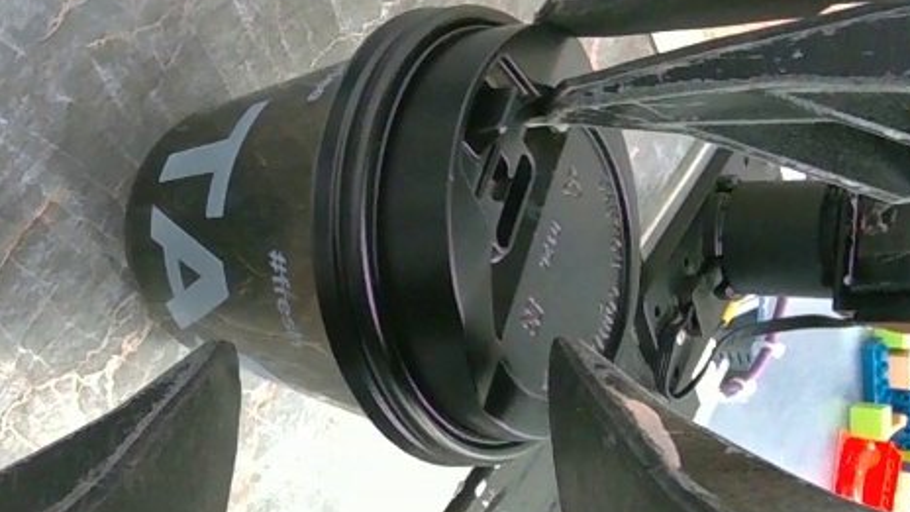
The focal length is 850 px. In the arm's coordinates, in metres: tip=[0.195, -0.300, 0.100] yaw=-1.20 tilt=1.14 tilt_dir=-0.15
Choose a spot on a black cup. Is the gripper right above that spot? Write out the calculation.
Black cup: pixel (385, 236)
Where the gripper would land: (390, 359)
Gap right in the picture ≈ -0.010 m
Gap up in the picture ≈ 0.021 m
Picture right, in the arm's axes = (cos(yaw), sin(yaw)) = (cos(-1.20), sin(-1.20)) = (0.362, -0.932)
Picture up, in the arm's axes = (-sin(yaw), cos(yaw)) = (0.932, 0.362)
Move = gap right × picture right + gap up × picture up = -0.010 × (0.362, -0.932) + 0.021 × (0.932, 0.362) = (0.016, 0.017) m
Target = tip + move = (0.195, -0.300) + (0.016, 0.017) = (0.211, -0.283) m
Length of the move = √(0.016² + 0.017²) = 0.023 m
Lined up (within 0.02 m)? 0.023 ≥ 0.02, so no
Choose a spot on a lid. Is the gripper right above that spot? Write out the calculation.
Lid: pixel (506, 206)
Where the gripper would land: (390, 359)
Gap right in the picture ≈ 0.014 m
Gap up in the picture ≈ 0.027 m
Picture right, in the arm's axes = (cos(yaw), sin(yaw)) = (cos(-1.20), sin(-1.20)) = (0.362, -0.932)
Picture up, in the arm's axes = (-sin(yaw), cos(yaw)) = (0.932, 0.362)
Move = gap right × picture right + gap up × picture up = 0.014 × (0.362, -0.932) + 0.027 × (0.932, 0.362) = (0.030, -0.003) m
Target = tip + move = (0.195, -0.300) + (0.030, -0.003) = (0.225, -0.303) m
Length of the move = √(0.030² + (-0.003)²) = 0.030 m
Lined up (within 0.02 m)? 0.030 ≥ 0.02, so no
